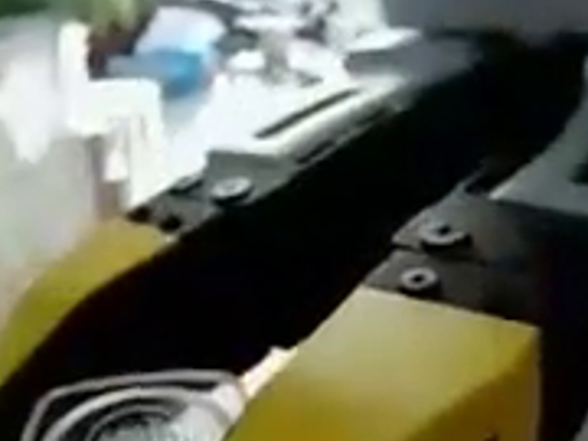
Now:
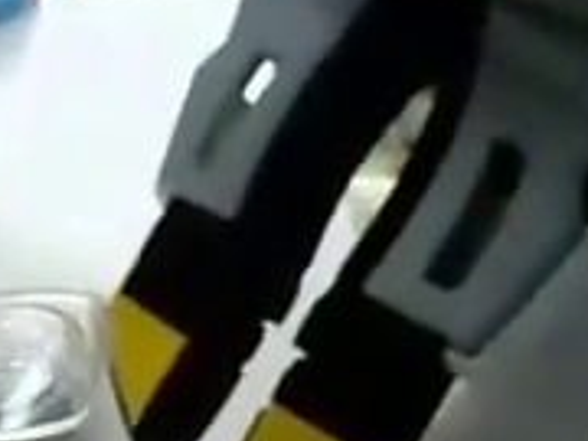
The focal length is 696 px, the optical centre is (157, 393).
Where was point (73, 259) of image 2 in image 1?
hidden
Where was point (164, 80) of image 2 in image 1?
hidden
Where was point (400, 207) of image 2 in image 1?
moved
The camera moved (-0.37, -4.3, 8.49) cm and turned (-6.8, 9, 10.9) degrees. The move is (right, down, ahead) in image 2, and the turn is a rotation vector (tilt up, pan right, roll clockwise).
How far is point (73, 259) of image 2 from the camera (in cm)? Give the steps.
In image 1: hidden, so can't triangulate
Depth ≈ 31.7 cm
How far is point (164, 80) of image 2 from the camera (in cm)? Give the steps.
In image 1: hidden, so can't triangulate
Depth ≈ 49.3 cm
